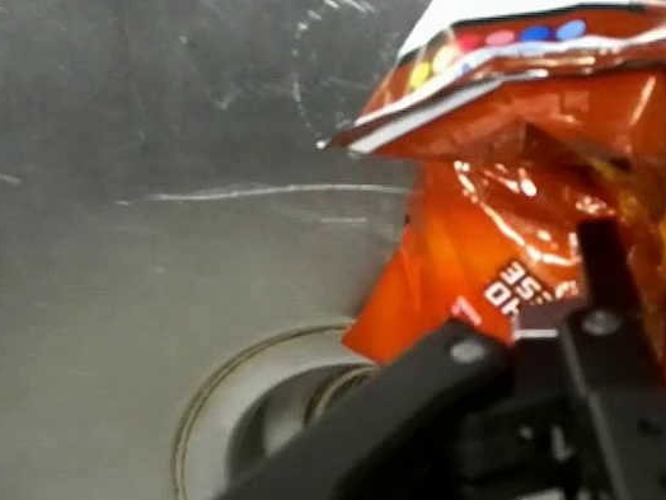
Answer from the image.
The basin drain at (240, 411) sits 0.29 m from the camera.
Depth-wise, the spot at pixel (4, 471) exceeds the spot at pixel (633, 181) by 0.15 m.
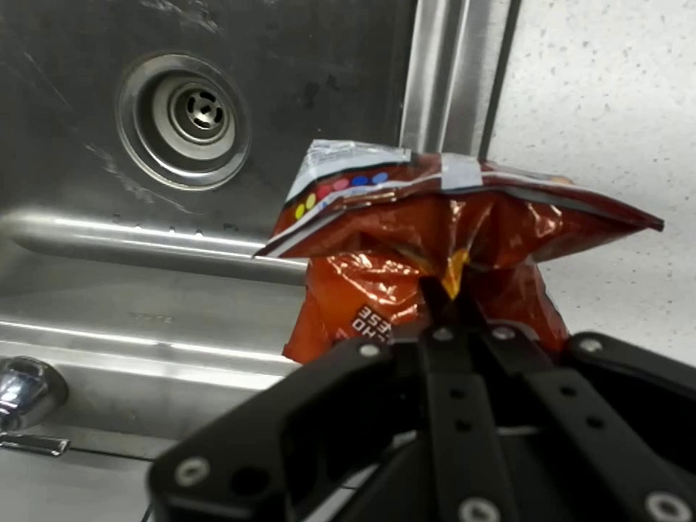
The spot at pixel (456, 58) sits 0.28 m from the camera.
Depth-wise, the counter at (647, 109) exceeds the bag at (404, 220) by 0.15 m.
